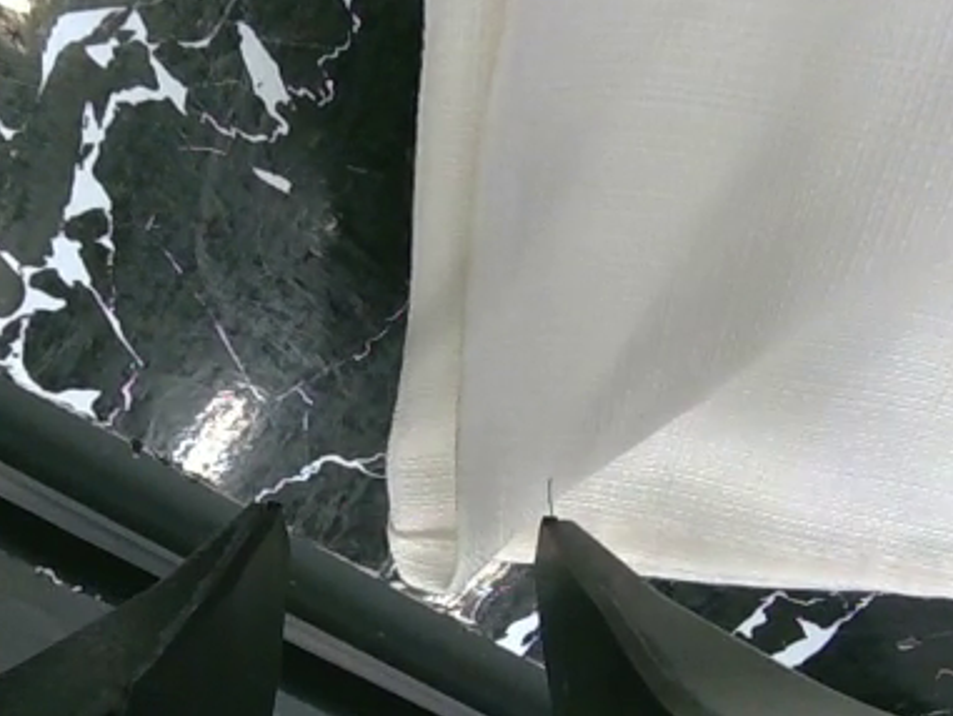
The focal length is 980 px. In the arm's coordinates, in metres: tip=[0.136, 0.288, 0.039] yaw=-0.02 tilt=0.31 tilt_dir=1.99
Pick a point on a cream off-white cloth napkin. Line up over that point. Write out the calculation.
Cream off-white cloth napkin: pixel (811, 189)
Where the gripper would land: (416, 469)
Offset right in the image: about 0.055 m
Offset up in the image: about 0.049 m
Image right, in the arm's axes = (cos(yaw), sin(yaw)) = (cos(-0.02), sin(-0.02)) = (1.000, -0.020)
Image up, in the arm's axes = (-sin(yaw), cos(yaw)) = (0.020, 1.000)
Move = offset right * image right + offset up * image up = 0.055 * (1.000, -0.020) + 0.049 * (0.020, 1.000) = (0.056, 0.048) m
New position = tip + move = (0.136, 0.288) + (0.056, 0.048) = (0.192, 0.336) m
Distance to move = sqrt(0.056^2 + 0.048^2) = 0.074 m
Lined up before the move (within 0.02 m)? 0.074 >= 0.02, so no
